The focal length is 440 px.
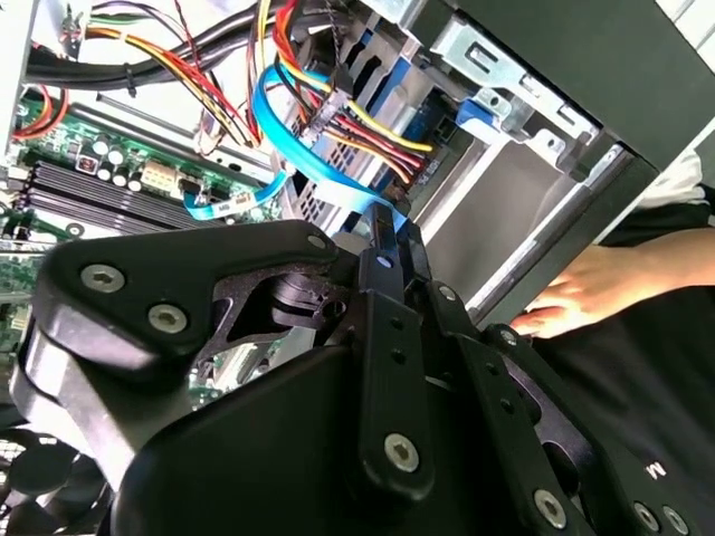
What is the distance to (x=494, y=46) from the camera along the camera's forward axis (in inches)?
5.45

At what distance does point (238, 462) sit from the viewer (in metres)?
0.06

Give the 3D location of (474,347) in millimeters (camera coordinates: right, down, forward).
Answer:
(26, 18, 99)

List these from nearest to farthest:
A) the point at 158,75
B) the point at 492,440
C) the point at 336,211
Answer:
the point at 492,440, the point at 336,211, the point at 158,75

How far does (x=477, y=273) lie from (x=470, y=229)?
3.3 centimetres

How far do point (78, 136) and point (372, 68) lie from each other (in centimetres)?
18.3

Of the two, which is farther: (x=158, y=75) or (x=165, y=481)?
(x=158, y=75)

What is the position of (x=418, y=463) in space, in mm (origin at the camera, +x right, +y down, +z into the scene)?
(9, 29, 65)

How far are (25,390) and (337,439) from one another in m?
0.06

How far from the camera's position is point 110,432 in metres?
0.06

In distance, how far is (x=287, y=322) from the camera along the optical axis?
10.9 centimetres

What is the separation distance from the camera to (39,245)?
0.964ft

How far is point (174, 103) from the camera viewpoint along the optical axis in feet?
0.90

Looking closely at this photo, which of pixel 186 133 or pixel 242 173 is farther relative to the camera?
pixel 242 173

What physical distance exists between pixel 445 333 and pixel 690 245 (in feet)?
1.75

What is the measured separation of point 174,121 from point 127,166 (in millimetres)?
42

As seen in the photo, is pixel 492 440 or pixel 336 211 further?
pixel 336 211

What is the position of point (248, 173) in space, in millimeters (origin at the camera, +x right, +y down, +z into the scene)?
(-77, -66, 317)

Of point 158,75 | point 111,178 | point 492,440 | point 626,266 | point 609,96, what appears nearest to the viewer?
point 492,440

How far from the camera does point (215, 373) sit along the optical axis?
424 mm

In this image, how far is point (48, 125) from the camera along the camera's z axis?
241 mm

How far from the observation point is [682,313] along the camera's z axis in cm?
59.8

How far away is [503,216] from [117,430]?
0.708 ft
